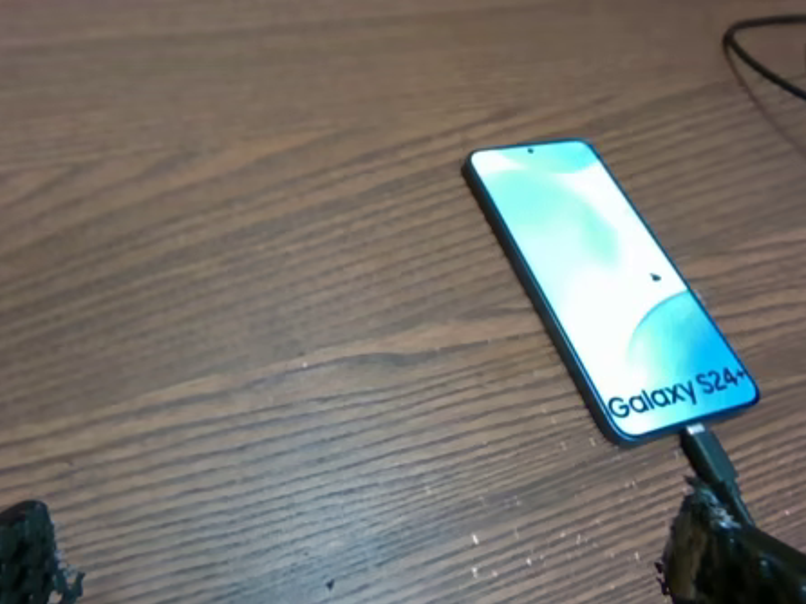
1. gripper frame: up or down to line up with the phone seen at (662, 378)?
In gripper coordinates, pointing straight at the phone seen at (662, 378) requires the gripper to move down.
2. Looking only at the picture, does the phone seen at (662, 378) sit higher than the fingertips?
Yes.
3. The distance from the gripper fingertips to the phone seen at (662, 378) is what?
The gap from the gripper tips to the phone is around 195mm.
